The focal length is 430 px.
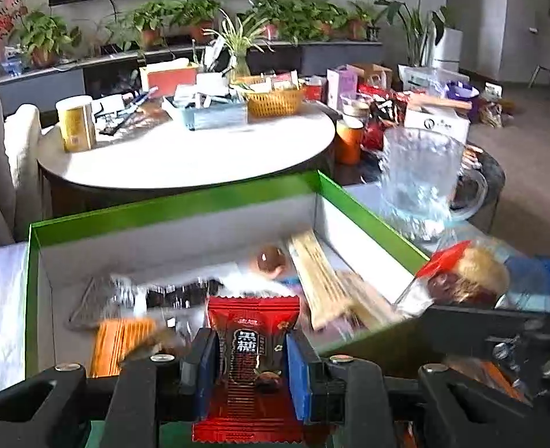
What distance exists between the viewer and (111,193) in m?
0.76

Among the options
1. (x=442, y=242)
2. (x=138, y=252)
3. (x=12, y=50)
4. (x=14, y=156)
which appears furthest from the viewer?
(x=12, y=50)

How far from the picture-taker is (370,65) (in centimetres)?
283.7

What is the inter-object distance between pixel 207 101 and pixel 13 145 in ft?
1.53

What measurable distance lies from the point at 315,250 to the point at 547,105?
4368 millimetres

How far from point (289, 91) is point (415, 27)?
2358 millimetres

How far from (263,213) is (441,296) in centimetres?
26.9

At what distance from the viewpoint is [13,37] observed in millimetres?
1903

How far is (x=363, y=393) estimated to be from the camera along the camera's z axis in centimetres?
8.6

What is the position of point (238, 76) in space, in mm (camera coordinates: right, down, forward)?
(-109, -463, 1306)

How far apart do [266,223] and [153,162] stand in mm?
503

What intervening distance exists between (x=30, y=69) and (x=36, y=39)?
19.1cm

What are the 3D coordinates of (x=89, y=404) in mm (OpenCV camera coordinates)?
(-41, 40, 84)

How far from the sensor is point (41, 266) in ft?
1.08

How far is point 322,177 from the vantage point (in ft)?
1.38

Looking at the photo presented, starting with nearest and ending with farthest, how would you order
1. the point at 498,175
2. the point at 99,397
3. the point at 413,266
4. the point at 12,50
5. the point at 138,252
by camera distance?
the point at 99,397, the point at 413,266, the point at 138,252, the point at 498,175, the point at 12,50

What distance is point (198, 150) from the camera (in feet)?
2.95

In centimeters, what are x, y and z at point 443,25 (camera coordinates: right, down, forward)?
(125.8, -145.9, 279.4)

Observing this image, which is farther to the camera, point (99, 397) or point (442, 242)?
point (442, 242)

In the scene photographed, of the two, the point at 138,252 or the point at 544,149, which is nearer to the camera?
the point at 138,252

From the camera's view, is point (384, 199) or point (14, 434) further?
point (384, 199)

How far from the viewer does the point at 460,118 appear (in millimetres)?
855

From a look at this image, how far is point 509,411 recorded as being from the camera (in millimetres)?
71
